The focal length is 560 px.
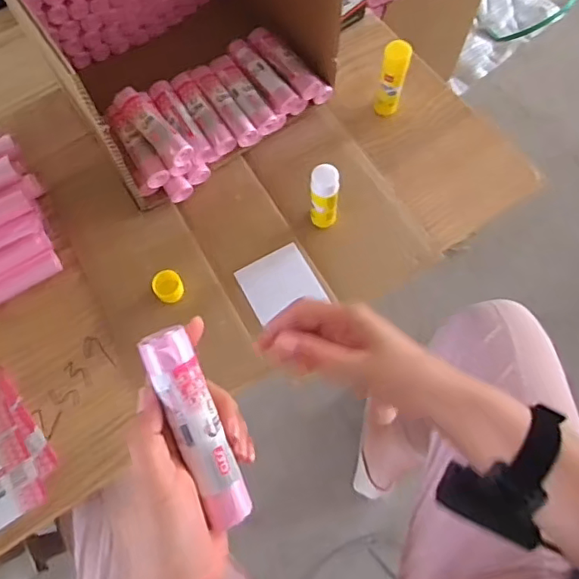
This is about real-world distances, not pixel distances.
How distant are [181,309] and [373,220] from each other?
0.254 metres

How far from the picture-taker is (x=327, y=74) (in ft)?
2.225

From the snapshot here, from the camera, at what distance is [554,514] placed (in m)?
0.405

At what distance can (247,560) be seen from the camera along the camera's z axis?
0.979 metres

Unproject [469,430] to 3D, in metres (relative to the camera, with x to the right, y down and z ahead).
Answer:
(0.121, 0.091, 0.401)

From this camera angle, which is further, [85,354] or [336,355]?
[85,354]

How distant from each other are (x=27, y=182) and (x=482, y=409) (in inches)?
21.42

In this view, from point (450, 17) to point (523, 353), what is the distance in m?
0.852

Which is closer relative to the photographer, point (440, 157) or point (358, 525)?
point (440, 157)

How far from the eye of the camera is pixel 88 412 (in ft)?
1.993

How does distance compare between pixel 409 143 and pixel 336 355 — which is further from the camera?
pixel 409 143

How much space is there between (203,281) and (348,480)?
0.576 metres

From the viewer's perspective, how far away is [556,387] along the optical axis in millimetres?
631

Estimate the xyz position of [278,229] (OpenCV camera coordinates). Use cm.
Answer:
(-1.4, -7.4, 65.8)

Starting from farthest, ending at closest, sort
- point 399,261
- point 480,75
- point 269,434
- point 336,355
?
point 480,75 > point 269,434 > point 399,261 > point 336,355

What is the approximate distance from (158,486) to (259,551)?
73.0 centimetres

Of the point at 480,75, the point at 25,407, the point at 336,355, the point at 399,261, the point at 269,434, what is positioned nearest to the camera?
the point at 336,355

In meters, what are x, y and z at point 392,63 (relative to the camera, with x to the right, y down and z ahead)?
(0.123, -0.271, 0.635)

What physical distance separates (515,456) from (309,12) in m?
0.515

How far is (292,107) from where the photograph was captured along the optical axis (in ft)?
2.228

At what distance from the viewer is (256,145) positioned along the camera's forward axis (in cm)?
70.8

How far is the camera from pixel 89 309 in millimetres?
645

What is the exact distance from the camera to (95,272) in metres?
0.656
